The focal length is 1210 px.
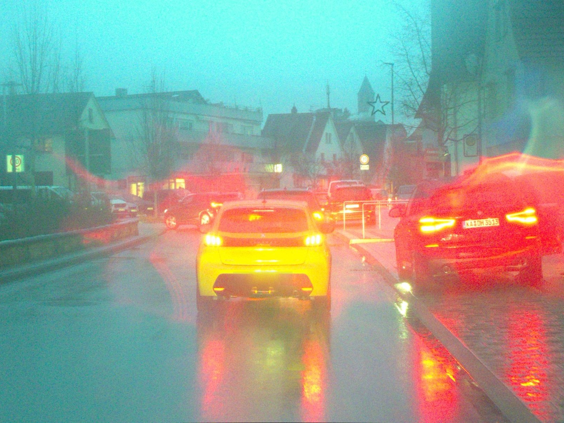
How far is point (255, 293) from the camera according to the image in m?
14.5

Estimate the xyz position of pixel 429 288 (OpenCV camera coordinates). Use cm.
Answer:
(214, 112, 1753)

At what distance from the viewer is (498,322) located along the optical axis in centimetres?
1385

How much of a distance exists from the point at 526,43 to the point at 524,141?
3041mm

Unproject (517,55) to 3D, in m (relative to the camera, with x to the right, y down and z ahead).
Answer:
(7.39, -4.88, 37.97)

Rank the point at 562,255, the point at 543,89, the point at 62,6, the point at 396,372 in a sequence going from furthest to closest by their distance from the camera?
the point at 543,89, the point at 62,6, the point at 562,255, the point at 396,372

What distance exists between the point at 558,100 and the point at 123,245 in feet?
42.9

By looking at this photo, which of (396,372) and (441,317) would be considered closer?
(396,372)

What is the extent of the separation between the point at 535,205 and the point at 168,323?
5904 millimetres

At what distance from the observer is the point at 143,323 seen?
13.9 m

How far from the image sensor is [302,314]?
14508 mm

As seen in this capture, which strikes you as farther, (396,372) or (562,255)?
(562,255)

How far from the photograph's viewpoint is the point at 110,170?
47054 millimetres

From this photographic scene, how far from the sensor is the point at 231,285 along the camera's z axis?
14.6 meters

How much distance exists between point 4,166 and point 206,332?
148 feet

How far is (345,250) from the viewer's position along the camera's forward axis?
47.4 ft

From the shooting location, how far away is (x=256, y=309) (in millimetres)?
14488

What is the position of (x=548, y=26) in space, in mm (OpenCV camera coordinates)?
(7832, -5398, 35531)

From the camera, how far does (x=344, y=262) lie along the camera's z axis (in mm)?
14575

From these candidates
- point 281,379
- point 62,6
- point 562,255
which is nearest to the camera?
point 281,379

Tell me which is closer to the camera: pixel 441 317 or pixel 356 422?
pixel 356 422

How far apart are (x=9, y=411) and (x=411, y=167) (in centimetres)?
6981

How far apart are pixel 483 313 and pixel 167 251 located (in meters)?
3.92
